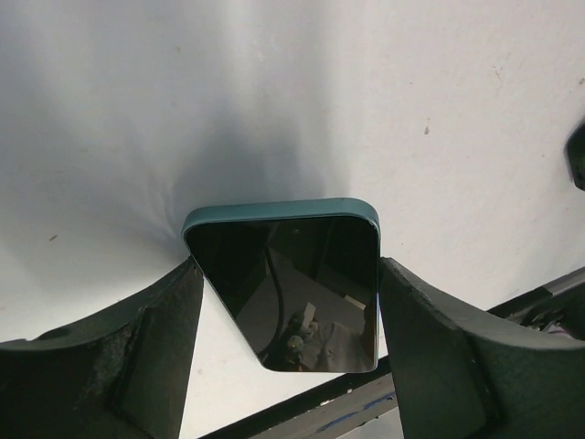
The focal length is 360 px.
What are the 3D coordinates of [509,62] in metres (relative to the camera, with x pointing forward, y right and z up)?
(0.153, 0.093, 0.069)

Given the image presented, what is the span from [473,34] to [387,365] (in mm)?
310

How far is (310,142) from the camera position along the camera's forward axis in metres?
0.133

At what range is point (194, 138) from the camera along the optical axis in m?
0.112

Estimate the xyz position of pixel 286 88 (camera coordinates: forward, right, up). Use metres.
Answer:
(0.115, -0.003, 0.043)

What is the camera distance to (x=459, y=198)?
0.207 metres

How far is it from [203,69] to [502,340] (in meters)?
0.097

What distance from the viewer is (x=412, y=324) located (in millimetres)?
102

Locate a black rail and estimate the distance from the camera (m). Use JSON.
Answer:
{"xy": [366, 402], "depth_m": 0.384}

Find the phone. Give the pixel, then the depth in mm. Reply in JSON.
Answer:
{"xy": [287, 293], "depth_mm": 151}

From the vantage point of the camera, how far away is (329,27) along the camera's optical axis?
108 millimetres

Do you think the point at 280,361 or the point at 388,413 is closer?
the point at 280,361

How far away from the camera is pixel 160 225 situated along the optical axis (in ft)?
0.415

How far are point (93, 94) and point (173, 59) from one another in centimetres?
2.2

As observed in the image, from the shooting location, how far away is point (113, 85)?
0.304 ft

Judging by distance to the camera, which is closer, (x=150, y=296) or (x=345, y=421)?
(x=150, y=296)

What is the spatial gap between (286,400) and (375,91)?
265 millimetres

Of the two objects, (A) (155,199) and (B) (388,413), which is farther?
(B) (388,413)

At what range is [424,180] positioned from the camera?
0.180m
